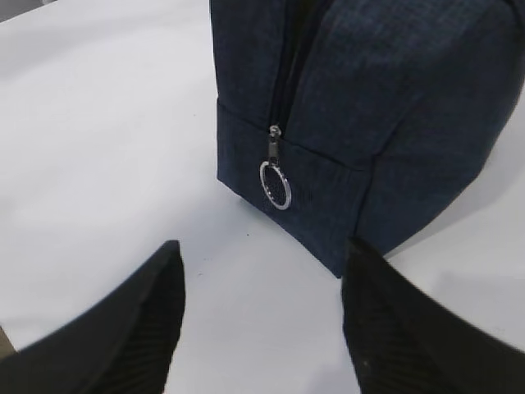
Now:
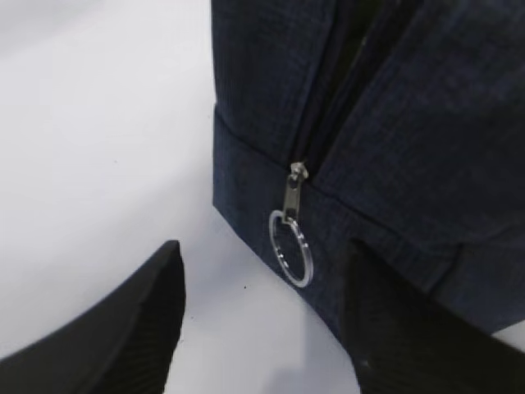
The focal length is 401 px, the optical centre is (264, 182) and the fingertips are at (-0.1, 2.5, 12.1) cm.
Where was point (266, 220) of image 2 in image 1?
[258, 171]
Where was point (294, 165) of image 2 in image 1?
[272, 127]
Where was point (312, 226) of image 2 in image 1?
[288, 167]
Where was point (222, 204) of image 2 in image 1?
[225, 172]
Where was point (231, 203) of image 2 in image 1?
[232, 167]
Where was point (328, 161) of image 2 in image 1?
[290, 119]
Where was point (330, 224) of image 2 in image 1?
[298, 163]
